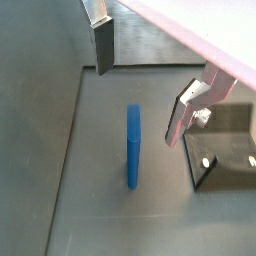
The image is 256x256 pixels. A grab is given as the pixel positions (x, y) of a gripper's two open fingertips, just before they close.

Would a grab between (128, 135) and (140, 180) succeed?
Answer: No

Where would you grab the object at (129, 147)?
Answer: [[118, 143], [147, 142]]

